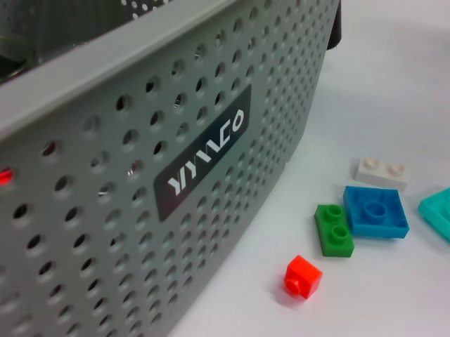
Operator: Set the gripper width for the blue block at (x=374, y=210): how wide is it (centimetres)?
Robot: 3.4 centimetres.
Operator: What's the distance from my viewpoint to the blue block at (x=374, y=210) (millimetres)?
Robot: 260 millimetres.
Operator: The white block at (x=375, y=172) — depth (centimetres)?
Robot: 28.2 centimetres.
